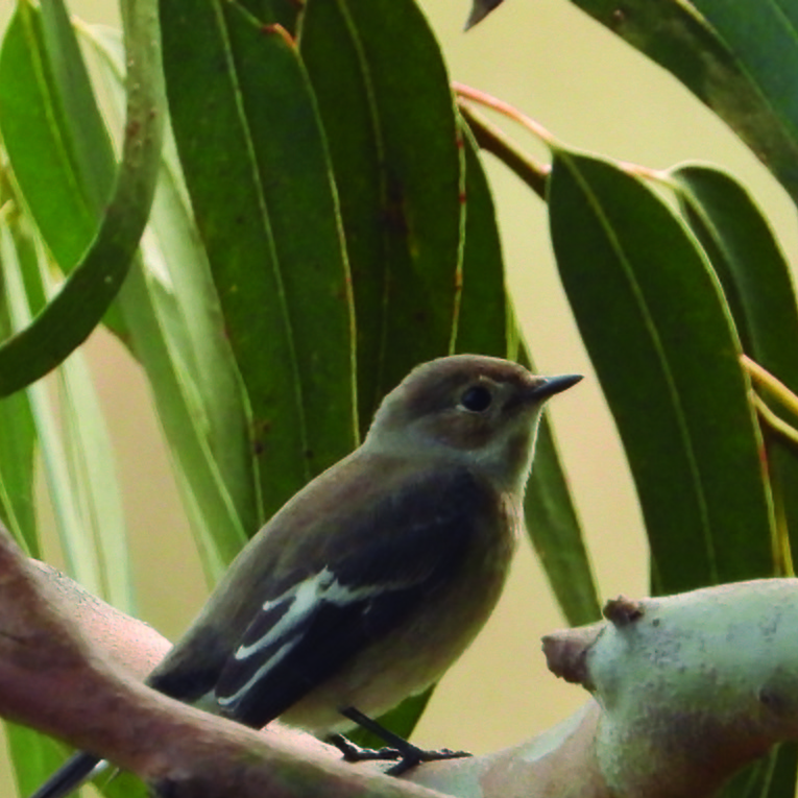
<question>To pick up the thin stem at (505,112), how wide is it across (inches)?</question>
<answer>Approx. 0.1 in</answer>
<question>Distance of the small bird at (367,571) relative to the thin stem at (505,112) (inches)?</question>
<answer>Approx. 3.3 in</answer>
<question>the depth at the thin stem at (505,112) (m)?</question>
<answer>Approx. 0.440 m</answer>
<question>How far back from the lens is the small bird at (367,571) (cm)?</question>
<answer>Approx. 44.2 cm</answer>
